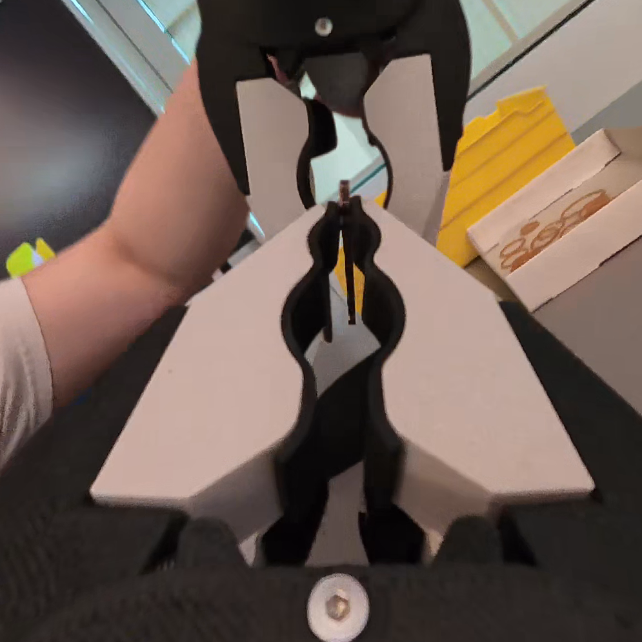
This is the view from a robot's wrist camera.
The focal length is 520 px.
Compute the depth of pixel (213, 291) in camera coordinates. Use mm. Leave out the unit.
Answer:
100
Depth reading at pixel (67, 182)? Use mm. Leave out the unit.
Answer:
1569
When you look at this photo, can you tell me which of the two, pixel (455, 395) or pixel (191, 153), is positioned farther away from the camera that took it?
Answer:
pixel (191, 153)
What's the depth of pixel (621, 137) in this frame? Use mm. Leave out the unit.
Answer:
457
Camera-wise, pixel (478, 524) or pixel (504, 202), which is closer?
Answer:
pixel (478, 524)
Let me check the distance from pixel (478, 524) to pixel (455, 395). Use mm. Leave out the unit.
Answer:
20
